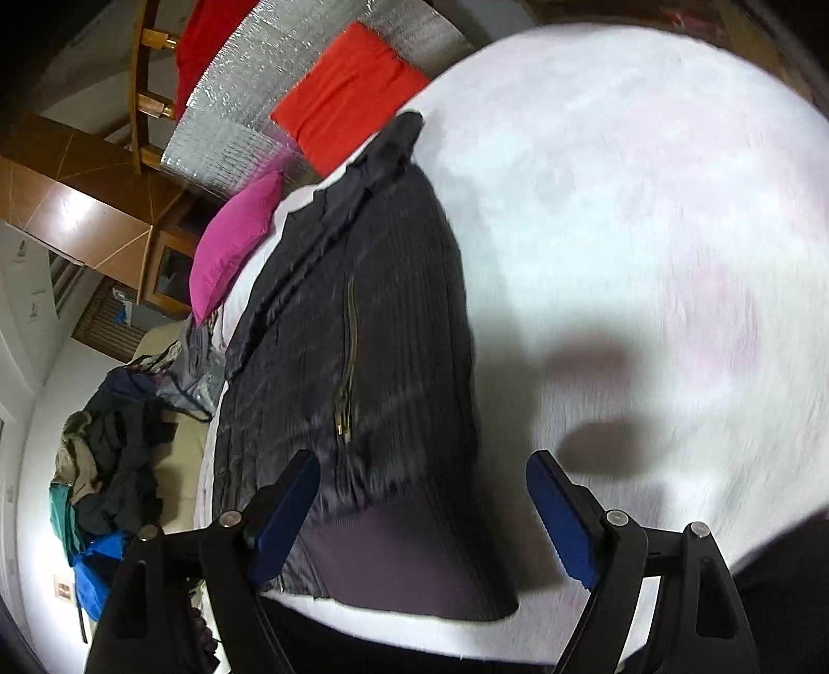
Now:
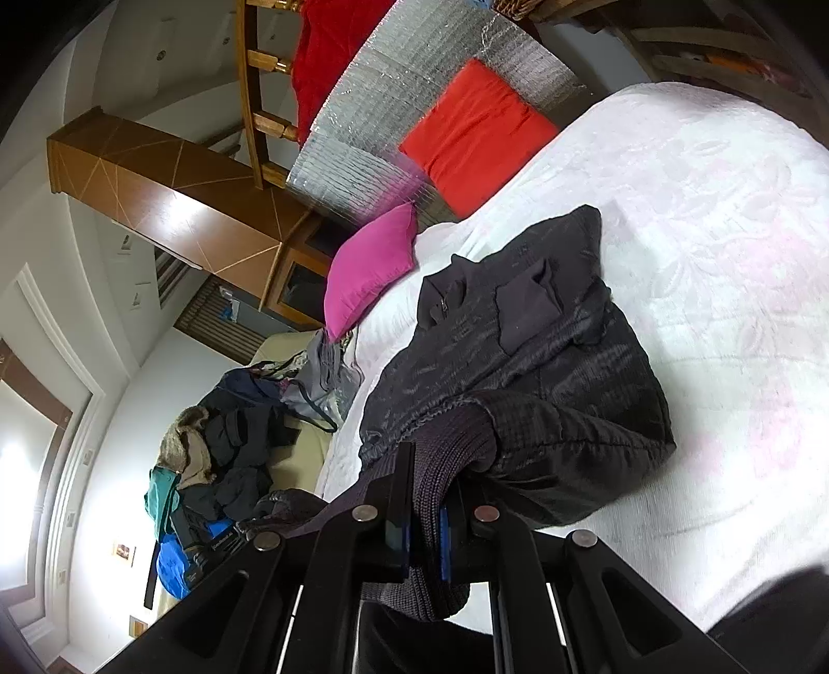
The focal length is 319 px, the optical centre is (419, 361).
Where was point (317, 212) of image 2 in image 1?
[190, 192]
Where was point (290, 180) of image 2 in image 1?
[165, 160]
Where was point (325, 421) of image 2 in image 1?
[199, 411]
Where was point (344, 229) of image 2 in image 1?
[216, 207]
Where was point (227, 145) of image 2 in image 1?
[121, 136]
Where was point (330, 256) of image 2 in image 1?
[199, 235]
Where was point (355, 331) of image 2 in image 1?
[221, 309]
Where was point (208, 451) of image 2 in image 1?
[93, 458]
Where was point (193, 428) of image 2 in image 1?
[77, 435]
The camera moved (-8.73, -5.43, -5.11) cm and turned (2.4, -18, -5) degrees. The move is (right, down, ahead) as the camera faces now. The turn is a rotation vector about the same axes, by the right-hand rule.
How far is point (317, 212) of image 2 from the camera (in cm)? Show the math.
Match in image 1: (190, 192)
Lens distortion: too large to triangulate
Depth ≈ 110.0 cm
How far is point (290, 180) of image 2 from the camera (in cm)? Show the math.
Match in image 1: (165, 160)
Lens distortion: too large to triangulate
Depth ≈ 97.4 cm
